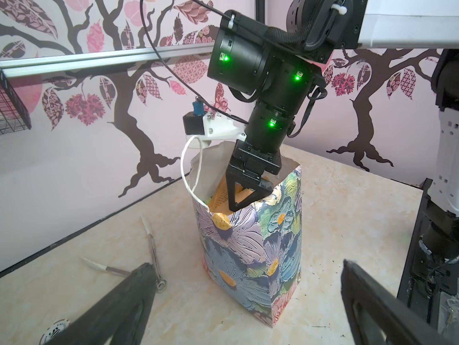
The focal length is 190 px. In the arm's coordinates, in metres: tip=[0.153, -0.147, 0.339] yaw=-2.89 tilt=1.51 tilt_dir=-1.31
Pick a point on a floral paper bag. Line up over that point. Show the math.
Floral paper bag: at (251, 261)
Where the gripper would land: below the image
Offset right in the image ≈ -0.005 m
Offset up in the image ≈ 0.119 m
Image right, in the arm's axes = (cos(yaw), sin(yaw)) = (cos(-2.89), sin(-2.89)) = (-0.969, -0.249)
Image up, in the arm's axes = (-sin(yaw), cos(yaw)) = (0.249, -0.969)
Move = offset right * image right + offset up * image up = -0.005 * (-0.969, -0.249) + 0.119 * (0.249, -0.969) = (0.034, -0.114) m
Target = tip + move = (0.153, -0.147) + (0.034, -0.114) = (0.187, -0.261) m
Distance to move = sqrt(0.034^2 + (-0.114)^2) = 0.119 m
Lined up already (within 0.02 m)? 0.119 >= 0.02, so no
